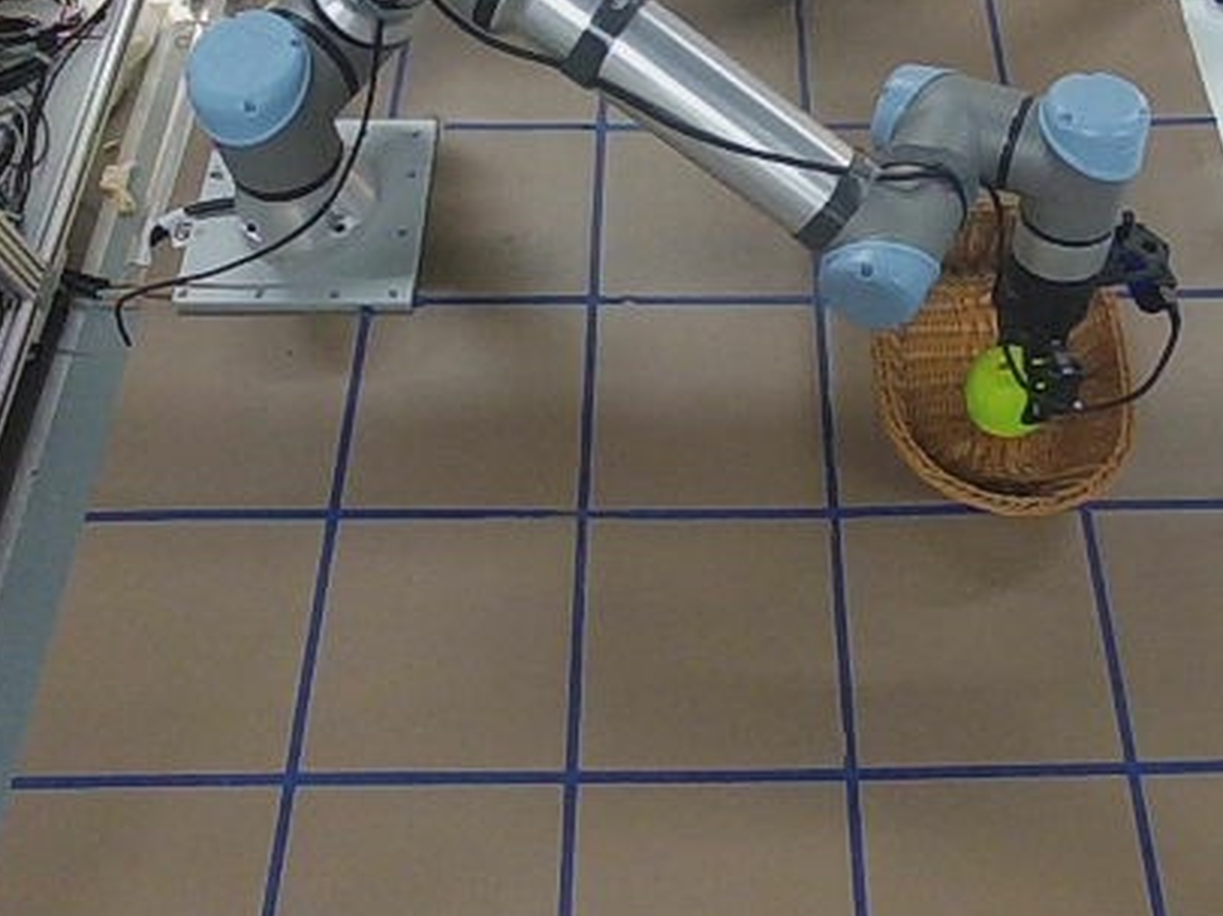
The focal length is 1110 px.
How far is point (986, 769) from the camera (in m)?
0.949
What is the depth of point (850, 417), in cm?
111.5
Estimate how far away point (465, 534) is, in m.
1.056
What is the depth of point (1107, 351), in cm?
107.7
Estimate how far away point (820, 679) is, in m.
0.984
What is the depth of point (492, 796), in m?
0.938
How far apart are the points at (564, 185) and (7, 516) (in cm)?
133.2
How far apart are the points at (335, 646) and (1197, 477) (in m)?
0.827
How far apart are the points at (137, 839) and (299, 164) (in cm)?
61.6
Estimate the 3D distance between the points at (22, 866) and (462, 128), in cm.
83.6
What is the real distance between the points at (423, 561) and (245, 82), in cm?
47.3
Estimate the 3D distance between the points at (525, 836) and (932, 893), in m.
0.336
